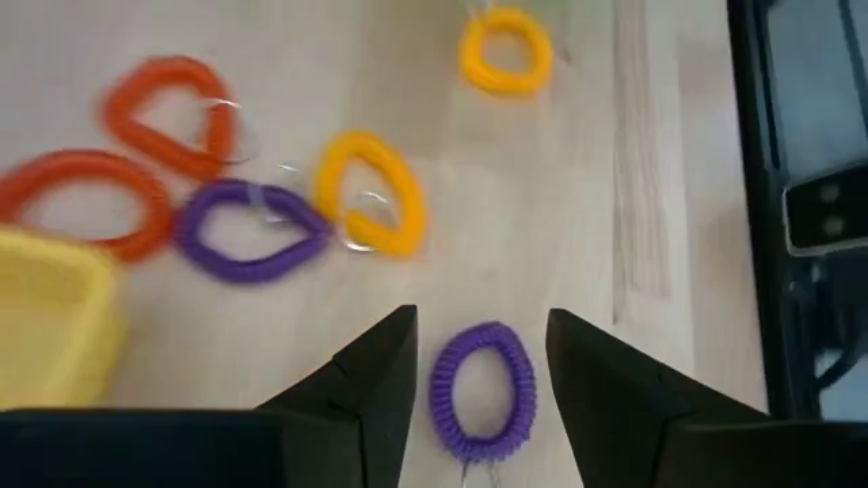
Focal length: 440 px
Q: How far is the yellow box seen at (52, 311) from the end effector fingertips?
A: about 157 mm
